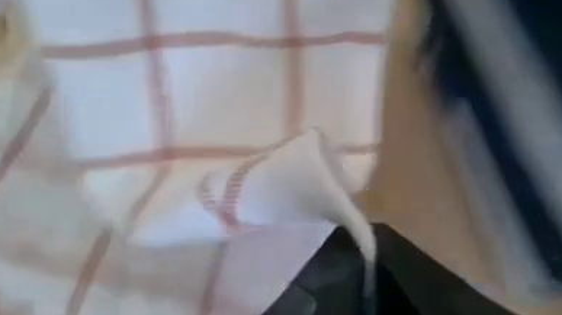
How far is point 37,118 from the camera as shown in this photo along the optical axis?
28.2cm

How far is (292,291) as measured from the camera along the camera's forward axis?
0.07 meters

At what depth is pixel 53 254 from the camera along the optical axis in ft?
0.83

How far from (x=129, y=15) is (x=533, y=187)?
228mm

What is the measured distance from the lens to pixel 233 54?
25.1 centimetres

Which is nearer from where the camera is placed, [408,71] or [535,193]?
[535,193]

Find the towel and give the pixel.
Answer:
[318,173]

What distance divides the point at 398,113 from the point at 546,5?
0.20 metres

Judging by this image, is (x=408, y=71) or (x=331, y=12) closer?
(x=331, y=12)

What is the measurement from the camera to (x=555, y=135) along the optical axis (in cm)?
22.1

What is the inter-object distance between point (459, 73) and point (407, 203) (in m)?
0.09

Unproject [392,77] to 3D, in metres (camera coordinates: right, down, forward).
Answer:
(0.088, -0.062, 0.367)

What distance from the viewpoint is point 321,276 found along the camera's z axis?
7.6cm

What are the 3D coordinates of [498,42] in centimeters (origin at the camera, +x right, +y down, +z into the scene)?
(12.2, -6.4, 25.6)

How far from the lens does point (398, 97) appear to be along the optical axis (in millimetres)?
358

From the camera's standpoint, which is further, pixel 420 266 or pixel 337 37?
pixel 337 37

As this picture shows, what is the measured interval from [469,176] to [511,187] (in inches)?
2.11

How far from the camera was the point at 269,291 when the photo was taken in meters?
0.26
